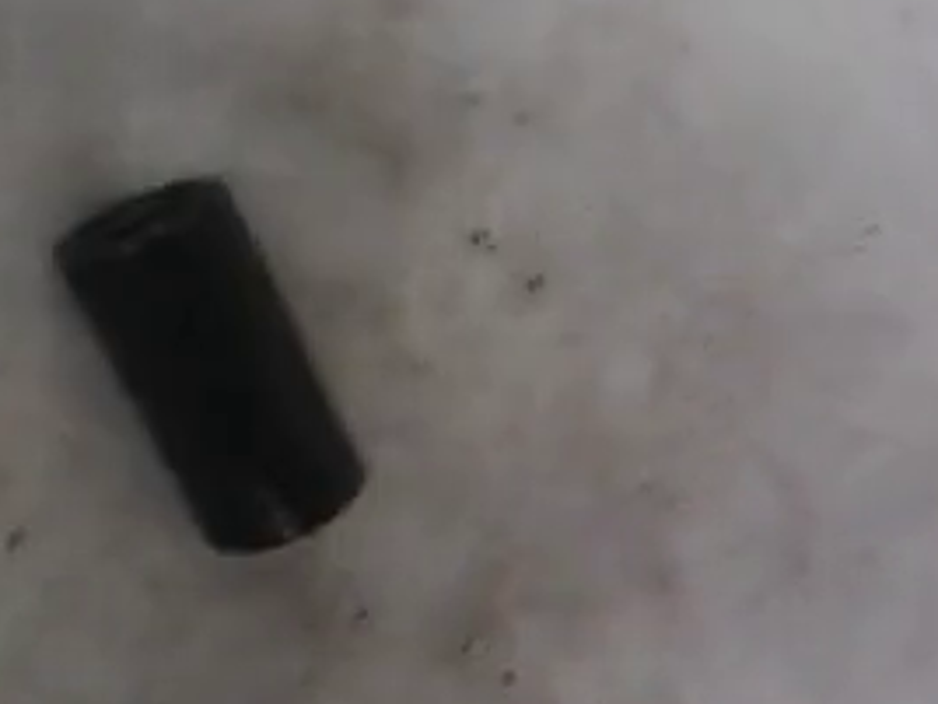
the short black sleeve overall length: 3.6 cm
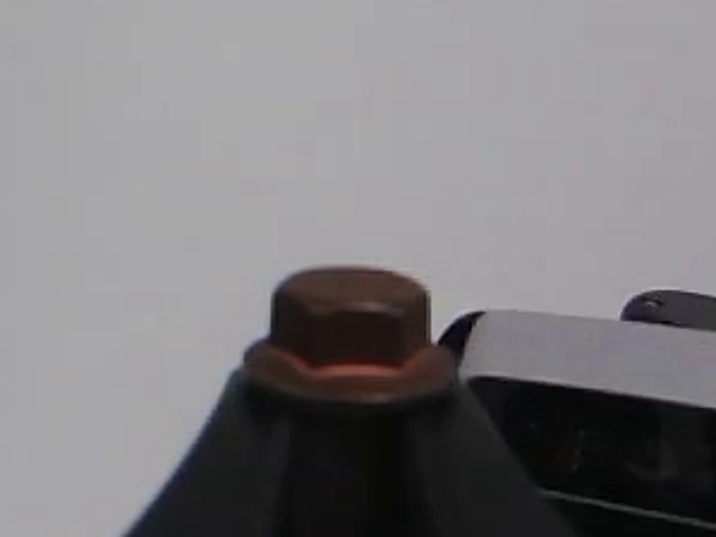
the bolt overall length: 1.5 cm
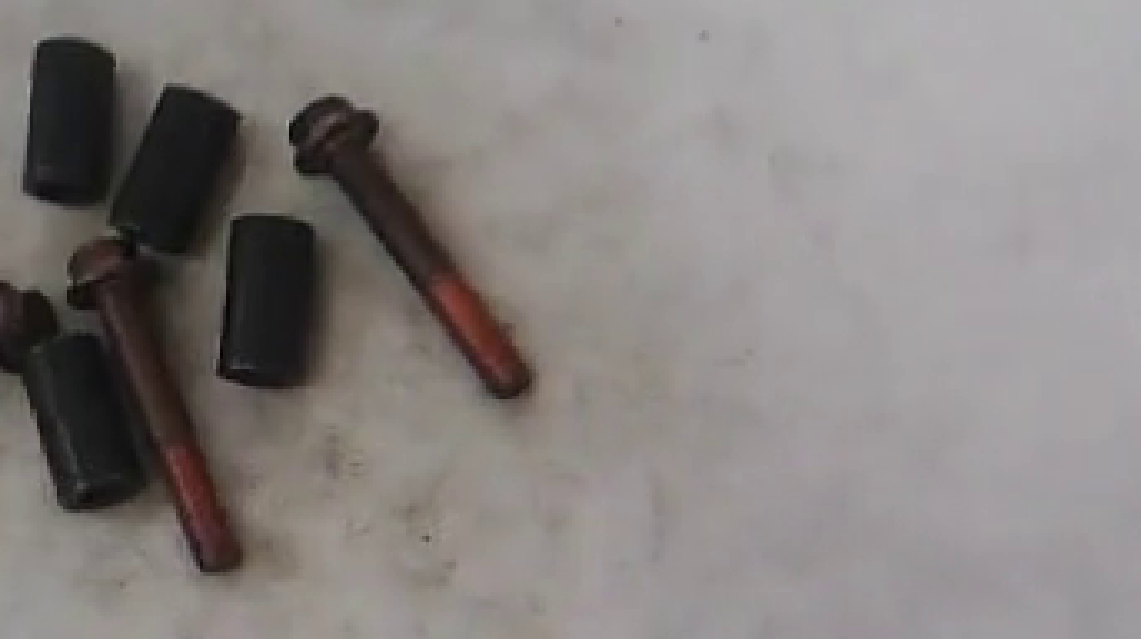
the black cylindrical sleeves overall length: 3.5 cm
